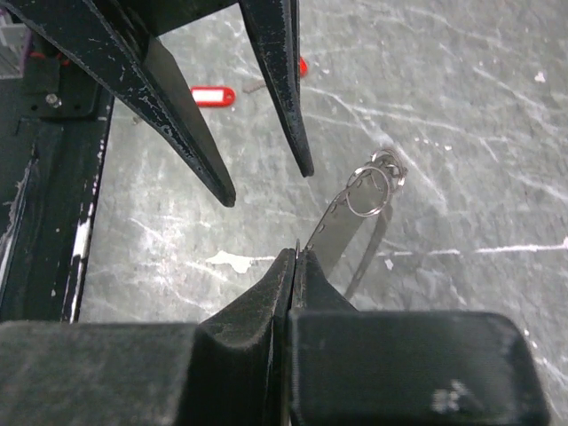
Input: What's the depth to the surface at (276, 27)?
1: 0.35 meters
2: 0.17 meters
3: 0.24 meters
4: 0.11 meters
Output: 4
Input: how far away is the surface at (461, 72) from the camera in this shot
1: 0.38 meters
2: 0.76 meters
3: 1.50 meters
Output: 1
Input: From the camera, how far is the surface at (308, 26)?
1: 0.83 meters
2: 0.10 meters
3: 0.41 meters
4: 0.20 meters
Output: 3
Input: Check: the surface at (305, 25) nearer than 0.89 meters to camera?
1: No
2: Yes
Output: 2
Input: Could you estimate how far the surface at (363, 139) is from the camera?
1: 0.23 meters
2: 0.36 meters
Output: 2
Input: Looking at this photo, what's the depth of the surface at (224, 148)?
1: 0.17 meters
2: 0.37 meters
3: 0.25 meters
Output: 2
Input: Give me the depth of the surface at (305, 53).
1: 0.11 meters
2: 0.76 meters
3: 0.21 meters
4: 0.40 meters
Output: 4
